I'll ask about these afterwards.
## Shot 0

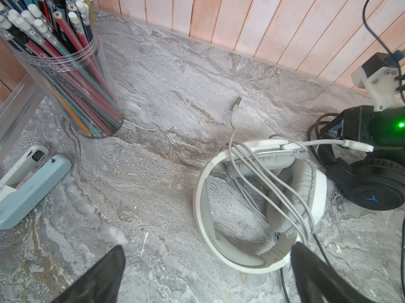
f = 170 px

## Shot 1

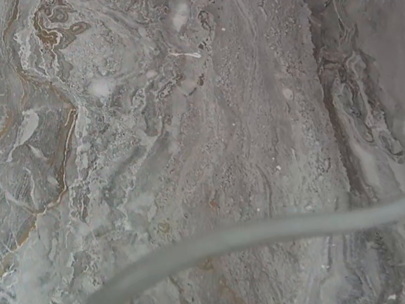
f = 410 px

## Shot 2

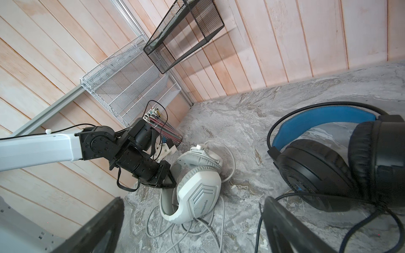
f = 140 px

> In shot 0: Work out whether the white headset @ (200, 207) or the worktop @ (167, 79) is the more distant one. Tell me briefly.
That would be the worktop.
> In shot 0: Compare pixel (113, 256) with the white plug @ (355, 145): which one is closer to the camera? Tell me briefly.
That would be pixel (113, 256).
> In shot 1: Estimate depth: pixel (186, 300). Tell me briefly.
Maybe 299 millimeters.
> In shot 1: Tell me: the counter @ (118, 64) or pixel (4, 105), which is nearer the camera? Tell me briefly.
pixel (4, 105)
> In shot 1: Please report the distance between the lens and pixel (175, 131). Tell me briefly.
It's 339 millimeters away.
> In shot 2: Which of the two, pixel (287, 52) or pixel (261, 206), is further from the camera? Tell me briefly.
Pixel (287, 52), it's more distant.
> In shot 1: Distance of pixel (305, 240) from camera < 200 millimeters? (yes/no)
No
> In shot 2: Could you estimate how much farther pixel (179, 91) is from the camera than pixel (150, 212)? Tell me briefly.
Just about 299 millimeters.
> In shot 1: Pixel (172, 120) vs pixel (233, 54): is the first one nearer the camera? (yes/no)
Yes
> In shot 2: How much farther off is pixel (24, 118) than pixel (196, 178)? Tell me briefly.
Looks like 227 millimeters.
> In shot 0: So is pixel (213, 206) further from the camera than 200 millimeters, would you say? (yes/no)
Yes
